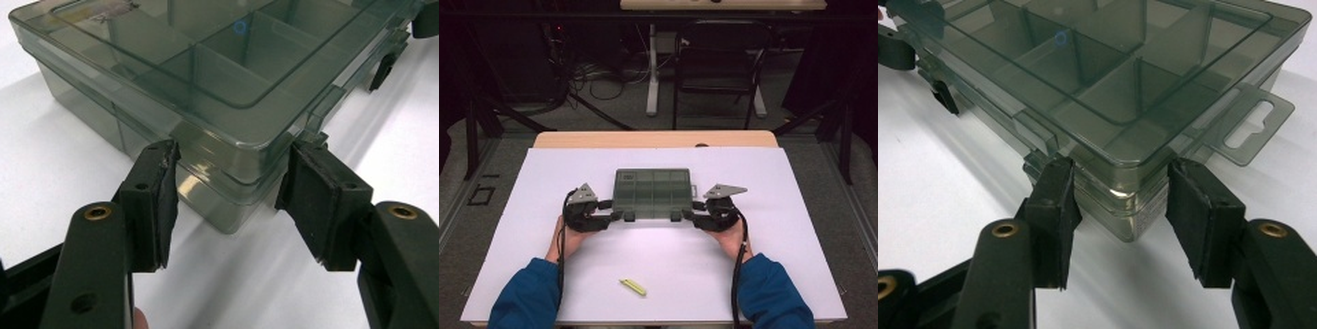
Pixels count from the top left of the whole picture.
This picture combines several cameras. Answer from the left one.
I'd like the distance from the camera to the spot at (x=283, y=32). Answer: 15.7 centimetres
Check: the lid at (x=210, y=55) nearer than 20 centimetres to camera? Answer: Yep
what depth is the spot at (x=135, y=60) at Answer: 10.4 centimetres
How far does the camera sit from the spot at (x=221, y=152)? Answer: 8.4 centimetres
